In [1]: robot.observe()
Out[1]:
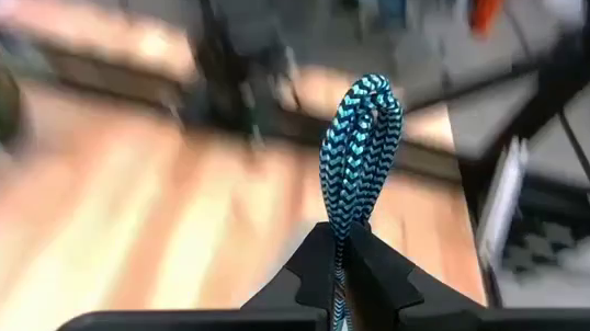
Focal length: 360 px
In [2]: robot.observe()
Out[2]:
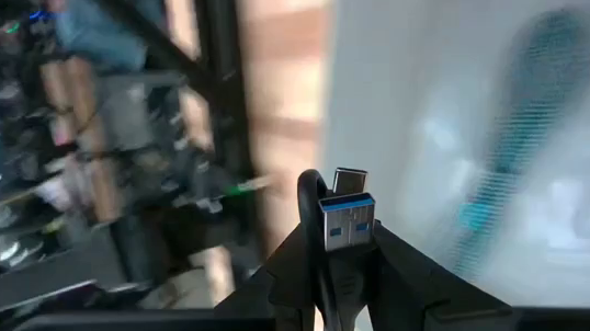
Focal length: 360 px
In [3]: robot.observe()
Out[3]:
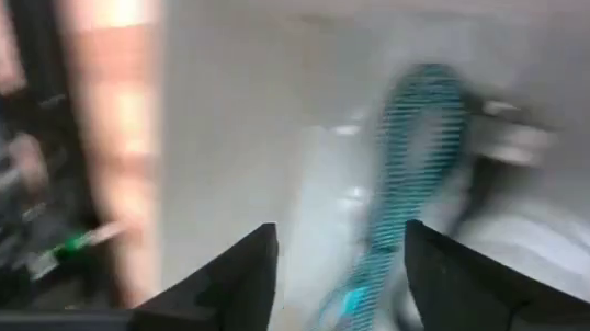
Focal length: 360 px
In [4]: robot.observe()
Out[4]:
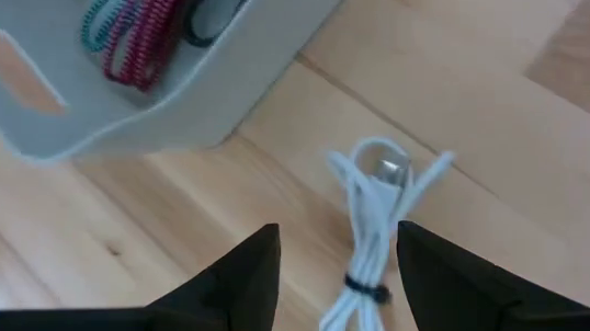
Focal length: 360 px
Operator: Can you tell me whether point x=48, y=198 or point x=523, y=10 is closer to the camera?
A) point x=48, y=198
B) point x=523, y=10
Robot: B) point x=523, y=10
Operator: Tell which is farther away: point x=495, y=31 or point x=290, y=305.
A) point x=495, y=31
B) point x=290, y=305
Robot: B) point x=290, y=305
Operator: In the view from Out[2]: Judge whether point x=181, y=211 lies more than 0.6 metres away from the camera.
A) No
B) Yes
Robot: A) No
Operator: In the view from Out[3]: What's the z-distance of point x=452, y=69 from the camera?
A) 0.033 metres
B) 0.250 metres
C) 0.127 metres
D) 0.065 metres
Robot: C) 0.127 metres
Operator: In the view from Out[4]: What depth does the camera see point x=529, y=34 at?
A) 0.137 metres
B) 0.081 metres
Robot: A) 0.137 metres
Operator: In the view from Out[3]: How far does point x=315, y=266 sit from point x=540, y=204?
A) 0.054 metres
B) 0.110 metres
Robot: B) 0.110 metres
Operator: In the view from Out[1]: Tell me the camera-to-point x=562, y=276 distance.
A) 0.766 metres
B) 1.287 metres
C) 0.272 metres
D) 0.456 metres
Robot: D) 0.456 metres
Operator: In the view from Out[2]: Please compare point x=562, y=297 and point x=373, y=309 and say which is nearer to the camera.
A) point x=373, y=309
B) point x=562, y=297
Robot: A) point x=373, y=309
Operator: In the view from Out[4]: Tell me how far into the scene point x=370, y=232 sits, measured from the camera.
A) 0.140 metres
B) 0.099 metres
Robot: A) 0.140 metres
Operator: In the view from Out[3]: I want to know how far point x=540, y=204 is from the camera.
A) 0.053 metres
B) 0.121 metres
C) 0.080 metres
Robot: B) 0.121 metres
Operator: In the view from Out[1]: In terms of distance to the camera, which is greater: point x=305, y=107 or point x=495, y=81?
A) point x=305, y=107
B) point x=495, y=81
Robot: A) point x=305, y=107
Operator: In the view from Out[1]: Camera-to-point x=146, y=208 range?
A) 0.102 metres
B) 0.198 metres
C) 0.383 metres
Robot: C) 0.383 metres
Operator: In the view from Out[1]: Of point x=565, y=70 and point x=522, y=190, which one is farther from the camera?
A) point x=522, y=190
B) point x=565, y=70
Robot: A) point x=522, y=190
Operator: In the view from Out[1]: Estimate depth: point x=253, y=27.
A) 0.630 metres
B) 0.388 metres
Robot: B) 0.388 metres
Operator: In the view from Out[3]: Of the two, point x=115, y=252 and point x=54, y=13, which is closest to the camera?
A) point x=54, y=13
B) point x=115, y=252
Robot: A) point x=54, y=13
